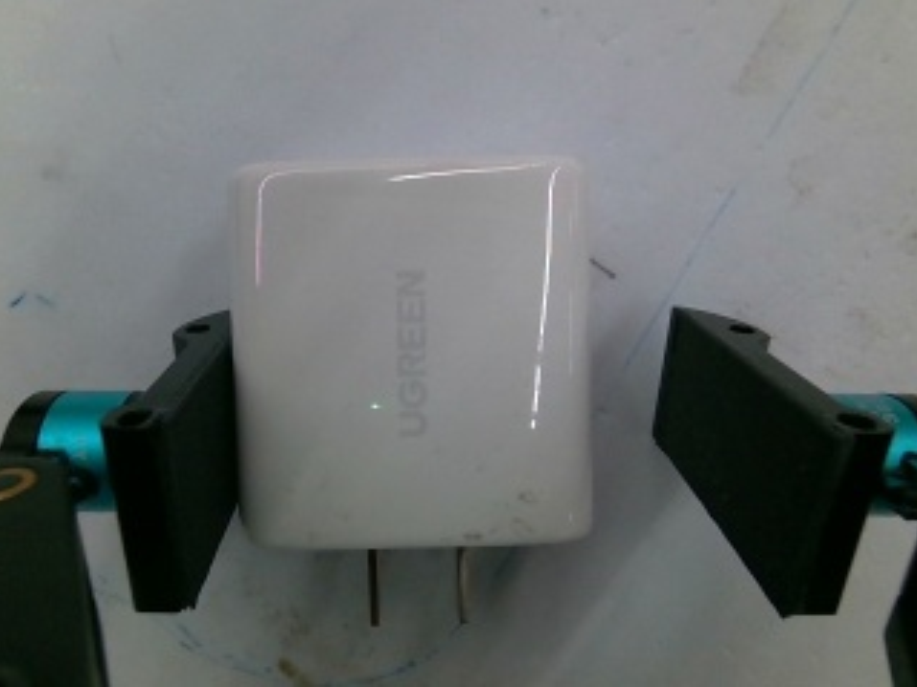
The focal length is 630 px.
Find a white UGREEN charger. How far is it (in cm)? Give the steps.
Pixel: (412, 283)
Endpoints: (408, 161), (416, 543)
Span in the image = √((416 − 408)² + (543 − 161)²) = 382 px
Physical span ≈ 4.7 cm
Depth = focal length × physical span ÷ span in the image = 630 × 4.7 ÷ 382 = 7.8 cm
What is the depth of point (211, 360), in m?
0.071
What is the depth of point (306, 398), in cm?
7.7
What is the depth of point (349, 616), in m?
0.105
